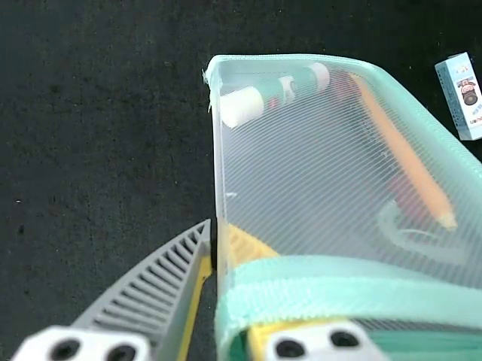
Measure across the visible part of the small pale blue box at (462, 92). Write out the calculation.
Physical span ≈ 6.1 cm
Endpoints: (450, 57), (478, 139)
Span in pixels = √((478 - 450)² + (139 - 57)²) = 87 px
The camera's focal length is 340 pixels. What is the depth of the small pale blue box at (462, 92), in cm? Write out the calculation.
Depth = focal length · physical span / span in pixels = 340 · 6.1 / 87 = 23.8 cm
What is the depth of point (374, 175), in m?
0.208
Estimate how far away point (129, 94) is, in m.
0.273
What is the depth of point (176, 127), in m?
0.273
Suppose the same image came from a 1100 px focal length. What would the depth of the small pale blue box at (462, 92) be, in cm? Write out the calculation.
Depth = focal length · physical span / span in pixels = 1100 · 6.1 / 87 = 77.1 cm
